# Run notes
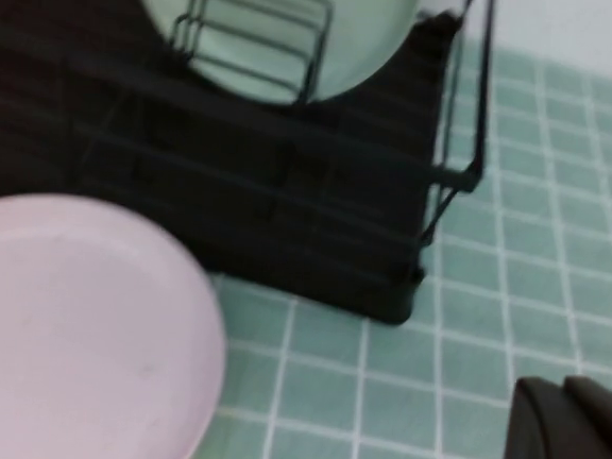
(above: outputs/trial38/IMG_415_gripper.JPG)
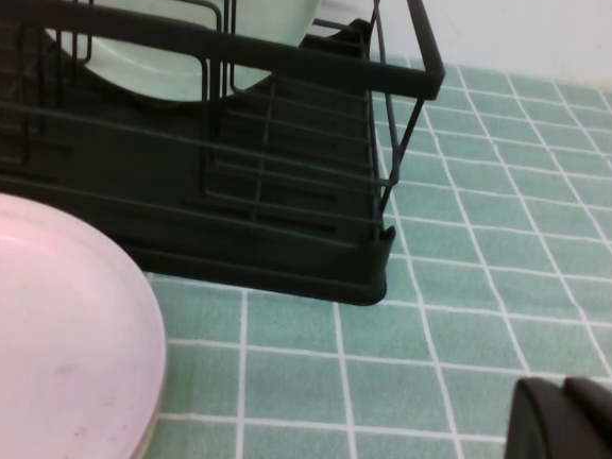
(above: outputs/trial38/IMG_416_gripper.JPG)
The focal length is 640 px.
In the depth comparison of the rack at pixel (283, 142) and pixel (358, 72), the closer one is pixel (358, 72).
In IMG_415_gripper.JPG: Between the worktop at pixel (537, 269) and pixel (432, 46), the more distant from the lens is pixel (432, 46).
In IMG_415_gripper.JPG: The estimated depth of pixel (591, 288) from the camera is 514 mm.
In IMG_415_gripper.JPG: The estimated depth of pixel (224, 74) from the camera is 448 mm.
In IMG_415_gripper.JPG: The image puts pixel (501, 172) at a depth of 574 mm.
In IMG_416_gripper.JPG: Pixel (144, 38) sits 271 mm from the camera.
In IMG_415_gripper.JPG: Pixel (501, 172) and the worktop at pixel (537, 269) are 104 mm apart.
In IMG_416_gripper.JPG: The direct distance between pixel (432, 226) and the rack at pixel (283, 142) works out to 122 mm.
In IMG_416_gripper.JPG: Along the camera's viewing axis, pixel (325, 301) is 372 mm out.
